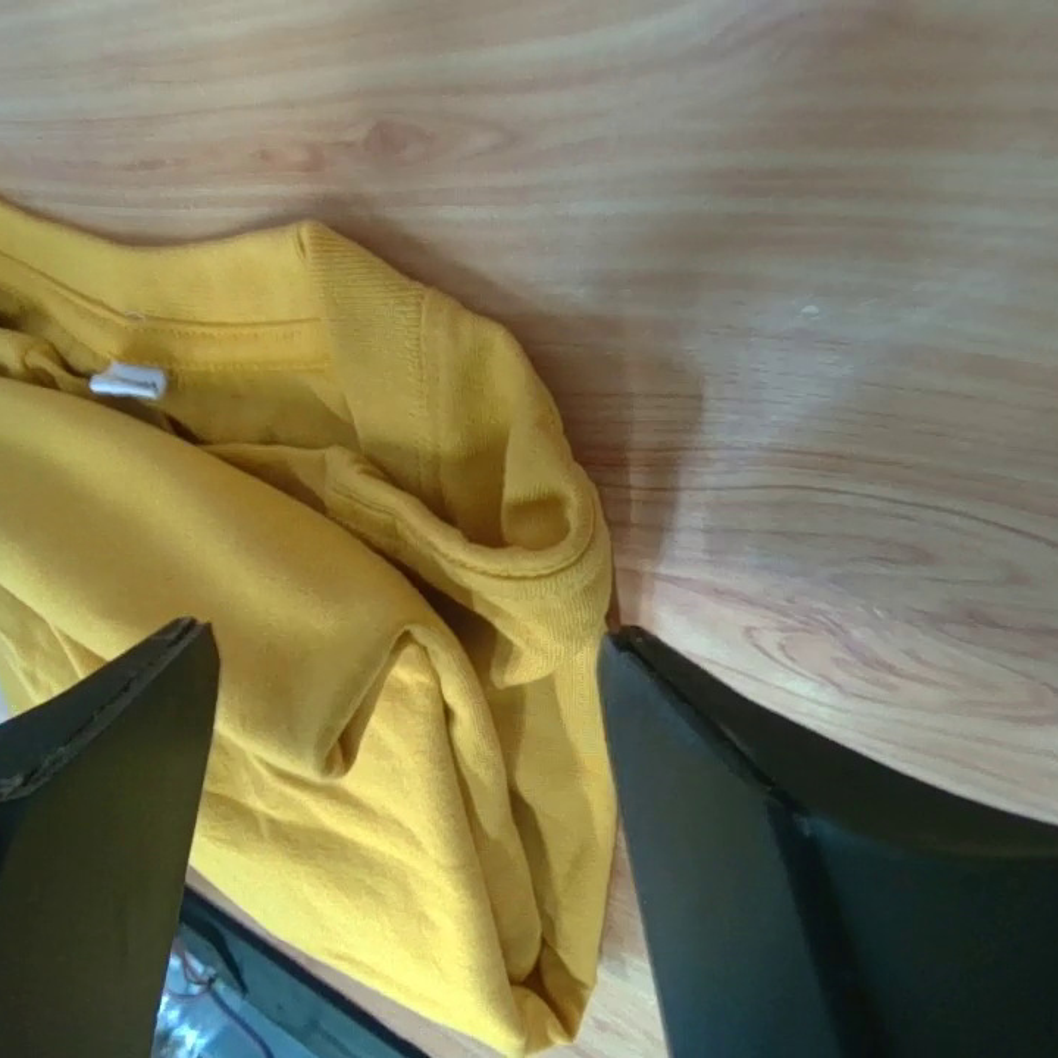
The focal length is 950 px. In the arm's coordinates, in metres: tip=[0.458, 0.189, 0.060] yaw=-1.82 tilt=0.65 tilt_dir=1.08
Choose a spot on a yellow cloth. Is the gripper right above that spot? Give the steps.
Yellow cloth: at (343, 509)
Going straight down, the gripper lands at: (461, 575)
Error right in the picture: about -0.029 m
Error up in the picture: about -0.002 m
Picture right, in the arm's axes = (cos(yaw), sin(yaw)) = (cos(-1.82), sin(-1.82)) = (-0.247, -0.969)
Picture up, in the arm's axes = (-sin(yaw), cos(yaw)) = (0.969, -0.247)
Move = error right * picture right + error up * picture up = -0.029 * (-0.247, -0.969) + (-0.002) * (0.969, -0.247) = (0.005, 0.029) m
New position = tip + move = (0.458, 0.189) + (0.005, 0.029) = (0.463, 0.218) m
Distance to move = sqrt(0.005^2 + 0.029^2) = 0.029 m
Lined up (within 0.02 m)? 0.029 >= 0.02, so no
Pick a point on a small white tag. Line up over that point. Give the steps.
Small white tag: at (128, 379)
Going straight down, the gripper lands at: (461, 575)
Error right in the picture: about -0.092 m
Error up in the picture: about 0.000 m
Picture right, in the arm's axes = (cos(yaw), sin(yaw)) = (cos(-1.82), sin(-1.82)) = (-0.247, -0.969)
Picture up, in the arm's axes = (-sin(yaw), cos(yaw)) = (0.969, -0.247)
Move = error right * picture right + error up * picture up = -0.092 * (-0.247, -0.969) + 0.000 * (0.969, -0.247) = (0.023, 0.089) m
New position = tip + move = (0.458, 0.189) + (0.023, 0.089) = (0.481, 0.278) m
Distance to move = sqrt(0.023^2 + 0.089^2) = 0.092 m
Lined up already (within 0.02 m)? 0.092 >= 0.02, so no
